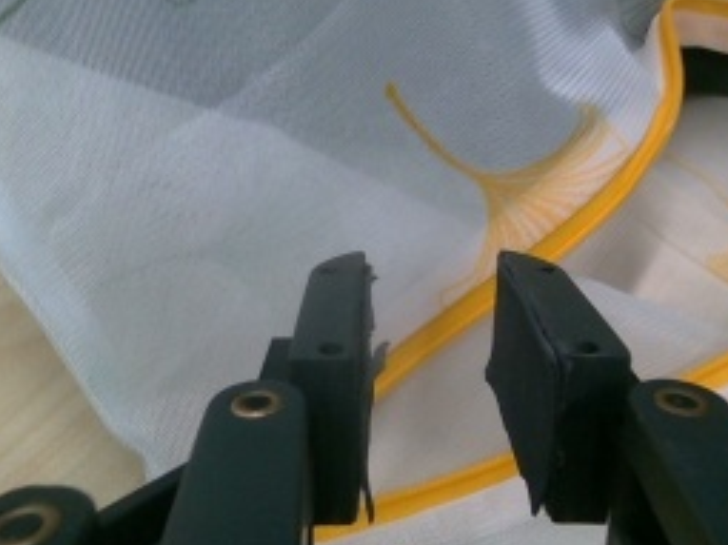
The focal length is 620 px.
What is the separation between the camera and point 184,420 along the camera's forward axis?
0.139 m

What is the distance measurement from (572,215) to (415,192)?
0.159ft

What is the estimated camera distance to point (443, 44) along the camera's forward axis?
0.183m

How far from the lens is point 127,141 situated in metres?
0.154

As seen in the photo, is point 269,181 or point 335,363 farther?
point 269,181

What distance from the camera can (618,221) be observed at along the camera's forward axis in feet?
0.635

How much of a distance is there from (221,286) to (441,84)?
0.290 feet

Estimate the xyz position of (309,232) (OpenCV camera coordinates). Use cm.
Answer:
(-1.5, -1.1, 17.4)

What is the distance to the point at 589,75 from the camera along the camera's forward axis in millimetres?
195

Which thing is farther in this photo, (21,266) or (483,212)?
(483,212)

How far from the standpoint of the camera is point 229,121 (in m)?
0.164

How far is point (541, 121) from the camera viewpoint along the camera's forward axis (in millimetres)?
194

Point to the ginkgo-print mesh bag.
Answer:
(338, 138)

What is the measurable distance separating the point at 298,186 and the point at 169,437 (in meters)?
0.076

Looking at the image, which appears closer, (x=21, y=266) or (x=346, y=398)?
(x=346, y=398)

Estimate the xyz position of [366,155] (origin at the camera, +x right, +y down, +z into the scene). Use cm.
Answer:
(0.1, -3.4, 18.3)

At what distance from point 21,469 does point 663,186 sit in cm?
20.1

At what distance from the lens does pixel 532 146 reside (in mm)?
193
